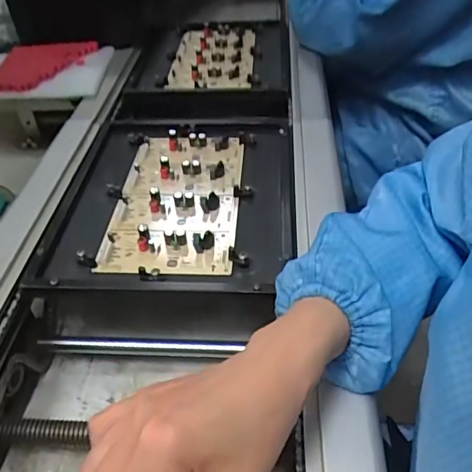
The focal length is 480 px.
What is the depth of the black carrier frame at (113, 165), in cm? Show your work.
Endpoints: (41, 241), (294, 245)
Real span ≈ 26.1 cm
Span in the image = √((294 - 41)² + (245 - 241)²) = 253 px
Distance from the camera = focal length · real span / span in the image = 480 · 26.1 / 253 = 49.5 cm
